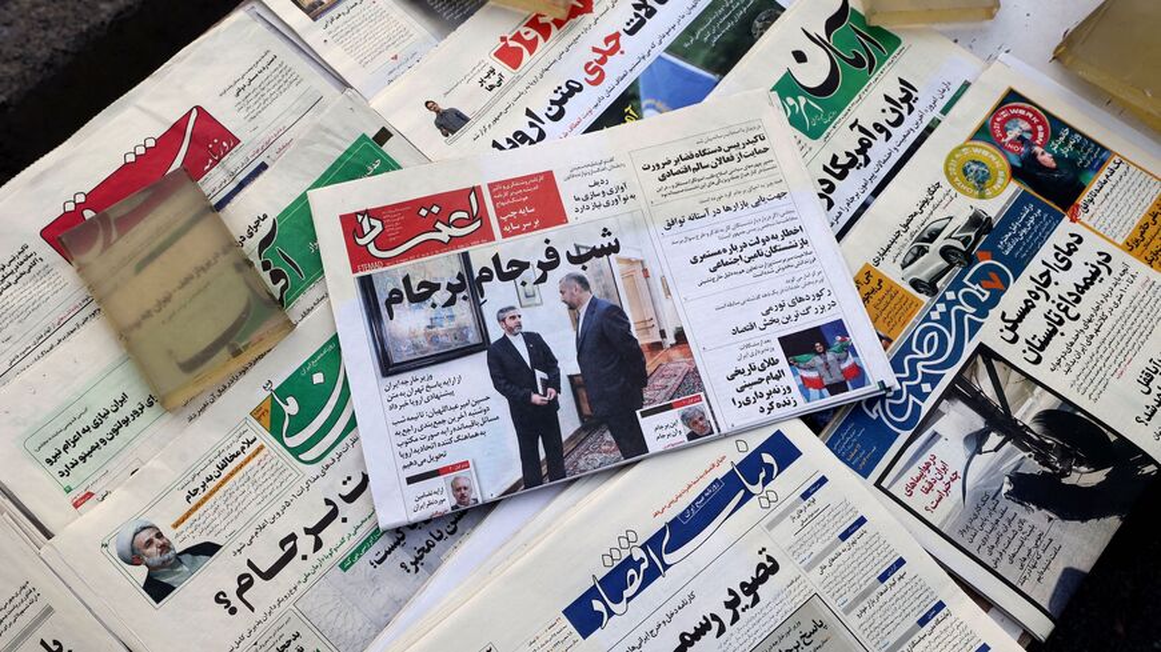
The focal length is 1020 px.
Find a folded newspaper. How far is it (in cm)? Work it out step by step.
Pixel: (589, 304)
Edges: (344, 352), (837, 256)
Span in the image = √((837 − 344)² + (352 − 256)²) = 502 px
True span ≈ 39.5 cm
Distance from the camera = focal length × true span ÷ span in the image = 1020 × 39.5 ÷ 502 = 80.3 cm
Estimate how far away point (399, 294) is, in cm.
79.4
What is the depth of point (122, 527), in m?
0.742
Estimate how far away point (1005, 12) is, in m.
0.899
